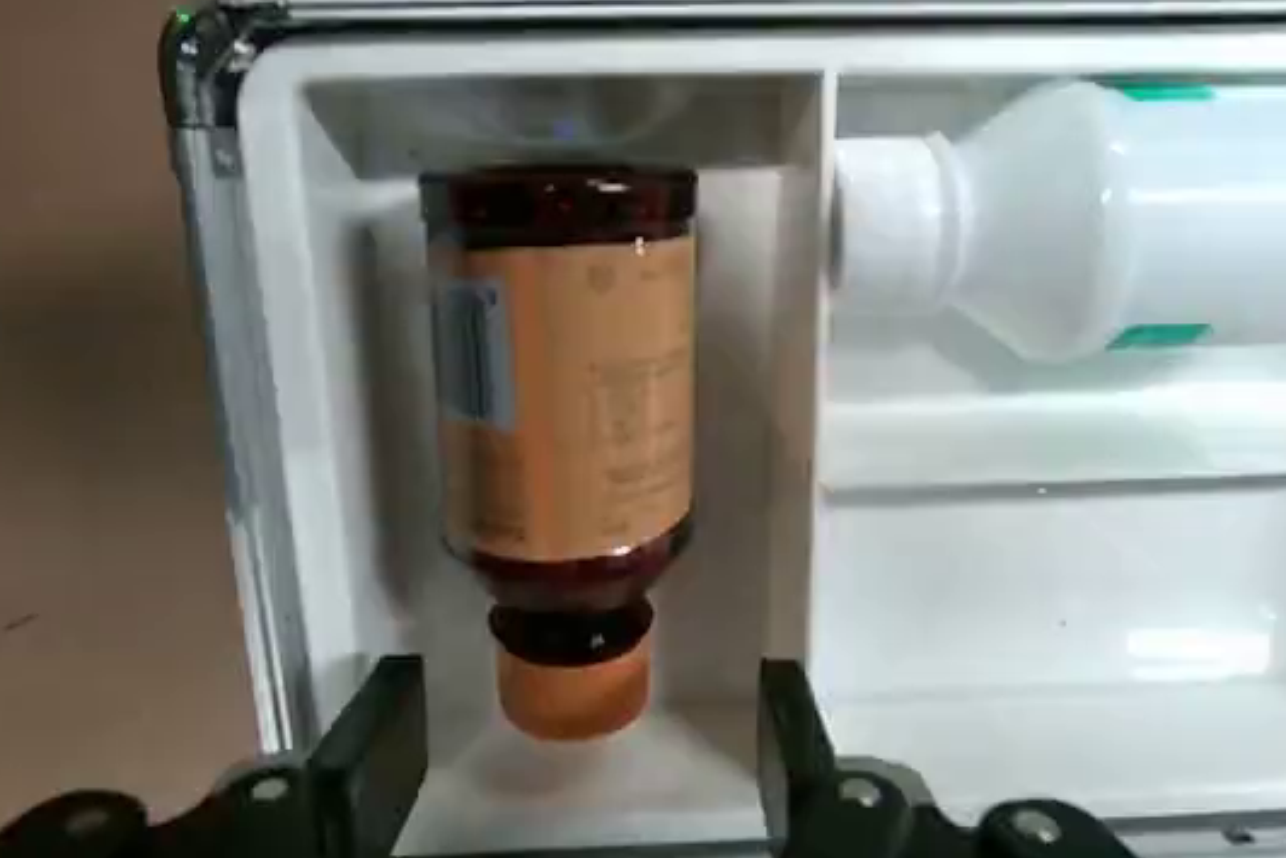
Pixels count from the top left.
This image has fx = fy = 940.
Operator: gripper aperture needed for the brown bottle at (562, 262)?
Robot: About 4.0 cm, judging by the image.
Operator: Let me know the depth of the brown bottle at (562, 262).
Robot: 13.4 cm, roughly.
